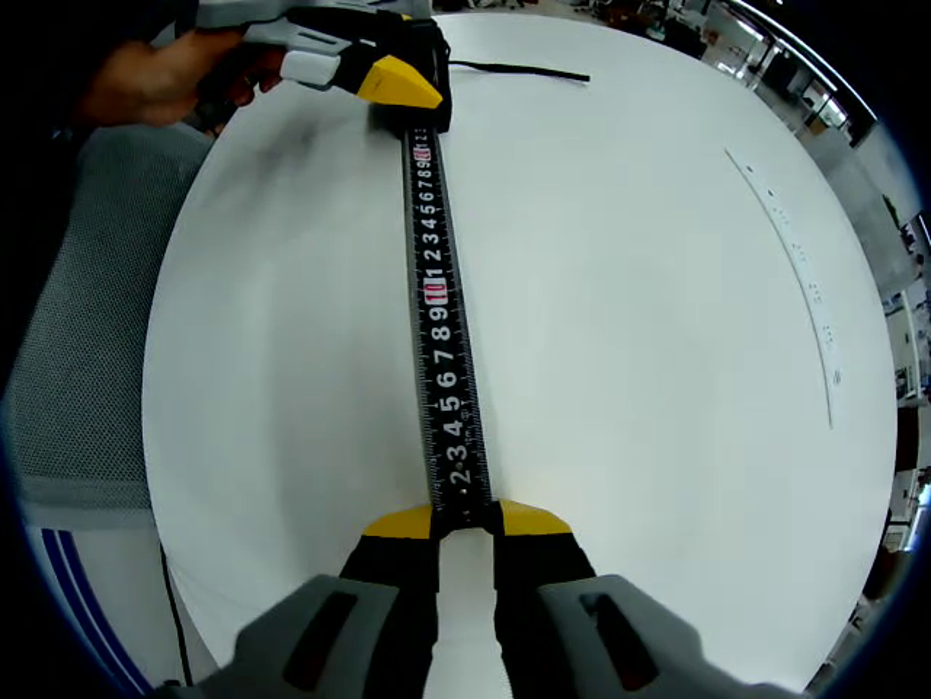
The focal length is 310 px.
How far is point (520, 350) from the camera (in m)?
0.14
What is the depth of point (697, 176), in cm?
16.7
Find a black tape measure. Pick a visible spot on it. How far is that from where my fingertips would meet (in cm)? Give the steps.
Where the fingertips would meet: at (477, 500), depth ≈ 12.5 cm
Black tape measure: at (451, 418), depth ≈ 12.1 cm
Ahead = object depth − fingertip depth = 12.1 − 12.5 = -0.4 cm
Right of the fingertips ≈ -1.1 cm
Down from the fingertips ≈ -3.8 cm
Straight-line distance = √(ahead² + right² + down²) = √((-0.4)² + (-1.1)² + (-3.8)²) = 4.0 cm
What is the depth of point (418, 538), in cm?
8.1
